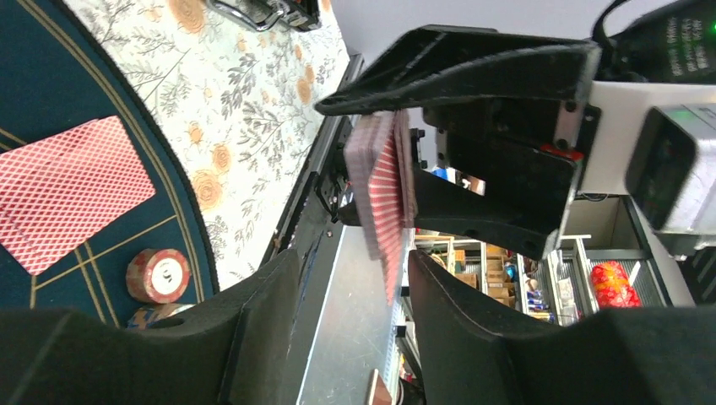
Do I correct left or right to get aligned with the brown chip @ (x=158, y=273)?
Options: left | right
left

How far forward of the tool tip is the brown chip @ (x=158, y=273), along the tool axis?
Options: 1.0cm | 10.6cm | 2.3cm | 4.9cm
4.9cm

